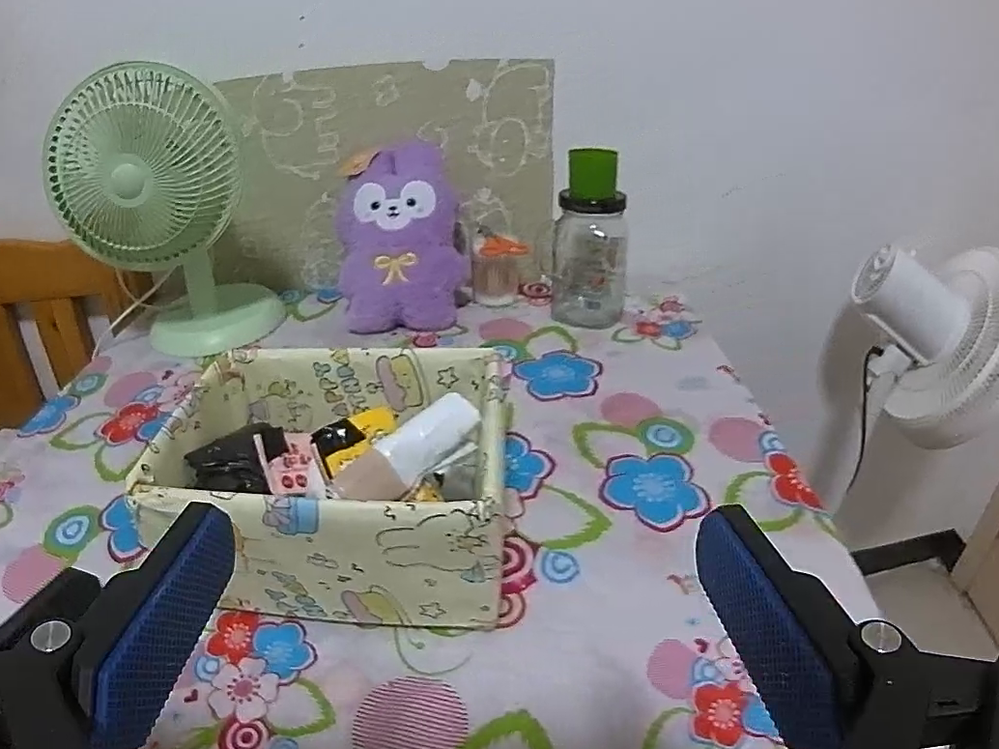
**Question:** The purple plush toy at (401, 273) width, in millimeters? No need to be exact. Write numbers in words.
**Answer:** One hundred twenty-five millimetres

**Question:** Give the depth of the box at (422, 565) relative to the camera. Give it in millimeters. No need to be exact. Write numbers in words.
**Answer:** Two hundred seventy-two millimetres

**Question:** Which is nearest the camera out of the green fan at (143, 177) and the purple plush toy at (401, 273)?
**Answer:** The green fan

